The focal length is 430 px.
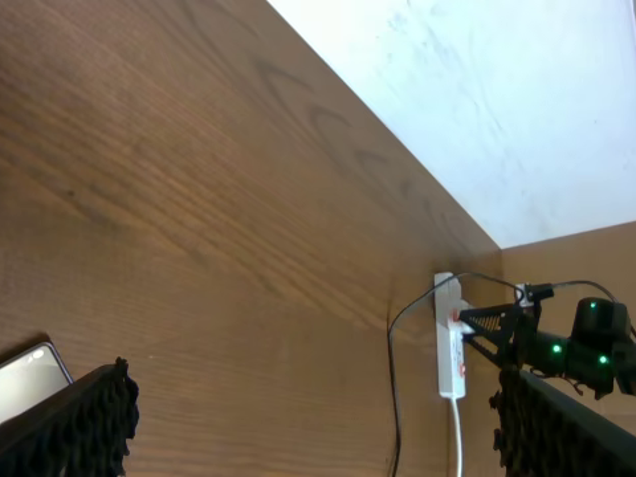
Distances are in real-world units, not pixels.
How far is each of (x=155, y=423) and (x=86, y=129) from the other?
221 millimetres

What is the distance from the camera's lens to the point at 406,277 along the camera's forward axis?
68.0cm

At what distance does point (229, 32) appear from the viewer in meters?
0.466

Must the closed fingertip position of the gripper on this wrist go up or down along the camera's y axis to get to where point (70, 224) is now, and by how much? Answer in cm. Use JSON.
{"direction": "up", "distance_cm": 4.3}

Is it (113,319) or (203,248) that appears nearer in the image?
(113,319)

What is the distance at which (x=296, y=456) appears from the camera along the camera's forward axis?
41.4 centimetres

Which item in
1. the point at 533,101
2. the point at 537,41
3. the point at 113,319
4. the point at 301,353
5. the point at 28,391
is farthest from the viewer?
the point at 533,101

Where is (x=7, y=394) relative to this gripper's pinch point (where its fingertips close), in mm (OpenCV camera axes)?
(-175, 54, 147)

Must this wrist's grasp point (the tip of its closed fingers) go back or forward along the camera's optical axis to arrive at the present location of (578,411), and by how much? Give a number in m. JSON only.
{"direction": "back", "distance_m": 0.023}

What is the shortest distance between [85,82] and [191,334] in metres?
0.210

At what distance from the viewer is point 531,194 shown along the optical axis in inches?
35.87

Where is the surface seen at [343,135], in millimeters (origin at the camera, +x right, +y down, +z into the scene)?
(37, -147, 617)

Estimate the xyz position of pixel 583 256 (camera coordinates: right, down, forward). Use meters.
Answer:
(0.641, 0.043, 1.021)

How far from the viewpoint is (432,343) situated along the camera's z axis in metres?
0.705

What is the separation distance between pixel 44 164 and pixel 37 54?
0.080 meters

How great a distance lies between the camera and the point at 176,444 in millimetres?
321

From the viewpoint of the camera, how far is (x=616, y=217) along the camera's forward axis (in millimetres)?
978

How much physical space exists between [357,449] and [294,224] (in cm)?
26.8

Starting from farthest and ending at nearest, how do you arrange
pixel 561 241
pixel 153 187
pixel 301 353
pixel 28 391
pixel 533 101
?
pixel 561 241, pixel 533 101, pixel 301 353, pixel 153 187, pixel 28 391

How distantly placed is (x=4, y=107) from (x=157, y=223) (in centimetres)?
12.4

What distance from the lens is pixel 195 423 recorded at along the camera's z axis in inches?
13.28

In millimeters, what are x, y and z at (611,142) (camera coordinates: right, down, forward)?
(520, -170, 747)

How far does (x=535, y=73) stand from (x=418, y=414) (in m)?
0.525

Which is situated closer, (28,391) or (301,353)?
(28,391)

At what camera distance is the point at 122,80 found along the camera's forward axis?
13.78 inches

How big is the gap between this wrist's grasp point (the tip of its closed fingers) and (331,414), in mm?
407

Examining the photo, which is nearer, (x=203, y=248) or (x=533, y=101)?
(x=203, y=248)
